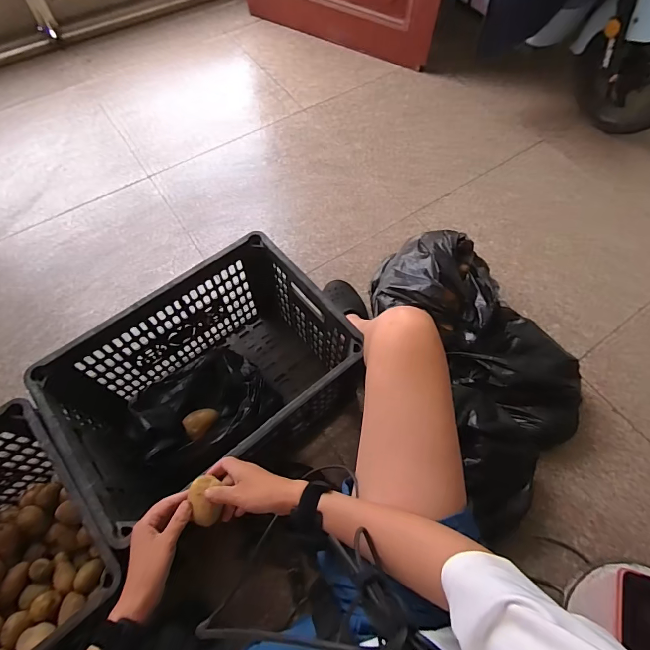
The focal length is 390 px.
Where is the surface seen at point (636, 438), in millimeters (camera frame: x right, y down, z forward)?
(710, 258, 885)

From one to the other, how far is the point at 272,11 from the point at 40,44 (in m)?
0.89

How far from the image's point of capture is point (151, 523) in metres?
0.46

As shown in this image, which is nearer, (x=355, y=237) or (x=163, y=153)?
(x=355, y=237)

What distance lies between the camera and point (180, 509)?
0.47 m

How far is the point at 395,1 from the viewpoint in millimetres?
1346

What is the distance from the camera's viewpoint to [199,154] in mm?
1266

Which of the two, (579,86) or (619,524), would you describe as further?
(579,86)

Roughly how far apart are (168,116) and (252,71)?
0.39 meters

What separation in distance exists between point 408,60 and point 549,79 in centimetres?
50.2

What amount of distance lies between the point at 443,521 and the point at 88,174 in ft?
4.42

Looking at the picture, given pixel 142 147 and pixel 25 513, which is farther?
pixel 142 147

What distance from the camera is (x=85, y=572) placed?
0.68 meters

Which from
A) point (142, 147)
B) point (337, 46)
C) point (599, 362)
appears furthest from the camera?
point (337, 46)

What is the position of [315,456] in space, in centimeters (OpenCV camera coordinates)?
(-2.1, 29.1, 85.9)

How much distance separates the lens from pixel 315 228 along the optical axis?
1135mm

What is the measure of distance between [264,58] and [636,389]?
1.66 metres

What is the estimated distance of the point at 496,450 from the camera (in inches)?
31.41

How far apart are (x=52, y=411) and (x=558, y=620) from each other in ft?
2.25

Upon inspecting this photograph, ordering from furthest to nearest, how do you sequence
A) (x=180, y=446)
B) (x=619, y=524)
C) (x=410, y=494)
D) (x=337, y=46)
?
(x=337, y=46)
(x=619, y=524)
(x=180, y=446)
(x=410, y=494)

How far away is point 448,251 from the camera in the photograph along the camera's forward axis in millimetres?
920

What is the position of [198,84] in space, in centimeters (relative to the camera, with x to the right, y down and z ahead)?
(-45.7, -86.7, 140.2)

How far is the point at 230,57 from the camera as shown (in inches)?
58.05
